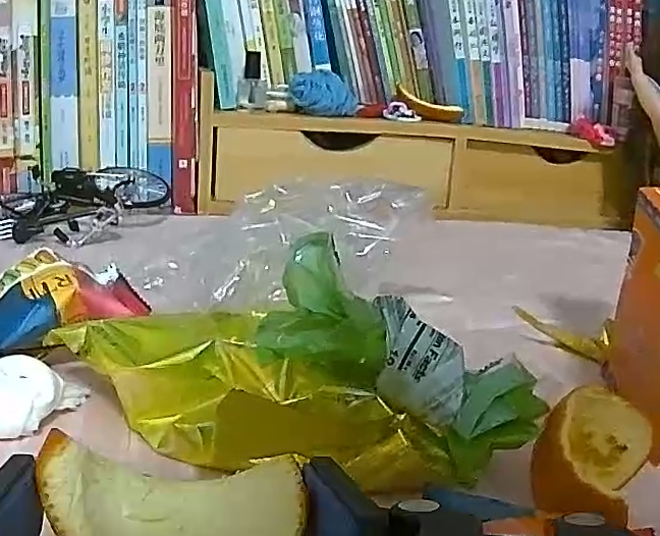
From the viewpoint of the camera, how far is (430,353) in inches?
10.38

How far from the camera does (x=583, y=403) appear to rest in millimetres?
275

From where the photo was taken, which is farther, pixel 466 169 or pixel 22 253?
pixel 466 169

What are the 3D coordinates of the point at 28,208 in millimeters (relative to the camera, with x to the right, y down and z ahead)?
(-239, -49, 574)

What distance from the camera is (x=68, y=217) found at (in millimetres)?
565

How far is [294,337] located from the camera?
0.810ft

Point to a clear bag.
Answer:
(312, 219)

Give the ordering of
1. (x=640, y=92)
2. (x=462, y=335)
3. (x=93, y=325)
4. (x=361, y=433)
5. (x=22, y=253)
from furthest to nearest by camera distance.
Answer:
(x=640, y=92)
(x=22, y=253)
(x=462, y=335)
(x=93, y=325)
(x=361, y=433)

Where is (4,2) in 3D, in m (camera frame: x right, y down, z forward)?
(-0.286, -0.245, 0.617)

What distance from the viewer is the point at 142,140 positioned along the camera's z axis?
2.250ft

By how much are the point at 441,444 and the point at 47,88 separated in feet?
1.828

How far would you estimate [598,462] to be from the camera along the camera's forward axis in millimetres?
268

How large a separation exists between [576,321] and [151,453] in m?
0.302

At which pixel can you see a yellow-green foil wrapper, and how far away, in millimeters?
[233,390], 235 millimeters

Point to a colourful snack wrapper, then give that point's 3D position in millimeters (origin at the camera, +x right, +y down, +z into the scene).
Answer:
(50, 299), at (-118, 13, 307)

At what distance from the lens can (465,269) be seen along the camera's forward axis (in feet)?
1.848

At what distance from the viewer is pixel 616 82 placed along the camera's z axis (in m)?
0.781

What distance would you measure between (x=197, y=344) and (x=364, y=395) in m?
0.068

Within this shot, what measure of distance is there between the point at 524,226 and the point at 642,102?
0.568ft

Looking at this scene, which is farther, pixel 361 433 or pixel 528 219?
pixel 528 219
